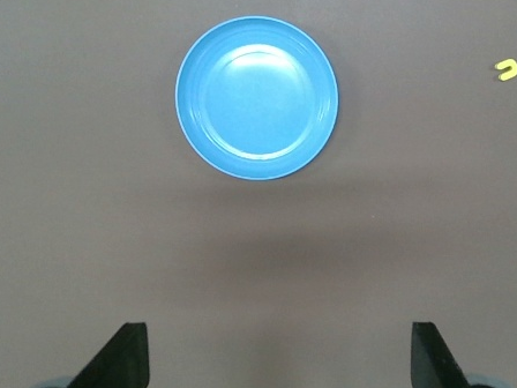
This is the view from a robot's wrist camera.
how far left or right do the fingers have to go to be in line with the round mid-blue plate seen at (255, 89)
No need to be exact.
0.06 meters left, approximately.
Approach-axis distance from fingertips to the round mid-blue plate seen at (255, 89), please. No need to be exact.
I'd say 0.41 meters.
